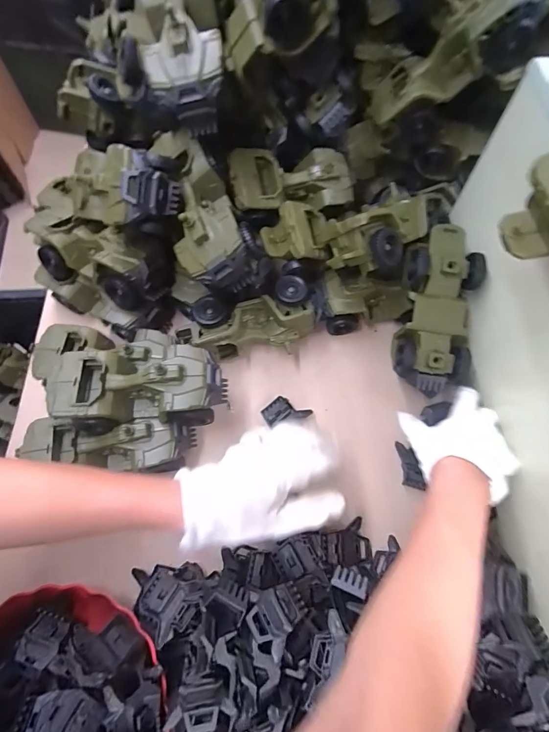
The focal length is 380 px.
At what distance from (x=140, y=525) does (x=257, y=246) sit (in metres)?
0.311

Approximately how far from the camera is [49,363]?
469 mm

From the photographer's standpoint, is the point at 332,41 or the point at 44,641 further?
the point at 332,41

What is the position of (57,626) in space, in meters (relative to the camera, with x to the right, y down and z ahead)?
(-0.220, 0.264, 0.381)

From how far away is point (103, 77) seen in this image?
465mm

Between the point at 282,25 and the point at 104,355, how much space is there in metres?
0.393

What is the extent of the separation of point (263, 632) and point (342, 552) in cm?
12.5

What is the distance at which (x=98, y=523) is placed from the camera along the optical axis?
12.15 inches

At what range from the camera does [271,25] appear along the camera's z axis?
38.1cm

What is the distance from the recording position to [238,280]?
0.444 metres

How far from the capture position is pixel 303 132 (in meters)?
0.520

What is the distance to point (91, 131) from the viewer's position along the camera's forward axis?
1.618 ft

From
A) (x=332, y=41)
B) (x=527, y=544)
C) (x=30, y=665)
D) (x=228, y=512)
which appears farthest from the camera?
(x=332, y=41)

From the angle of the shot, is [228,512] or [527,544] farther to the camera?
[527,544]

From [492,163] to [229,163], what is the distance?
1.075 ft

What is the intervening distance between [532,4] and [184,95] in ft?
1.207

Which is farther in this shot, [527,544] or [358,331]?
[358,331]

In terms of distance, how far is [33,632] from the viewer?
14.78 inches

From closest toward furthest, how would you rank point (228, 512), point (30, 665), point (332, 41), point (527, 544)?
point (228, 512), point (30, 665), point (527, 544), point (332, 41)

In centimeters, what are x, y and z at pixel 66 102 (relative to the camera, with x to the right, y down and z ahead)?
(-25.3, -32.0, 45.8)

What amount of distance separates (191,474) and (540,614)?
0.376 meters

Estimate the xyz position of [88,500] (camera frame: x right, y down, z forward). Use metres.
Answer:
(-0.150, 0.109, 0.304)

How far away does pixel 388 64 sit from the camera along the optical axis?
1.644 feet
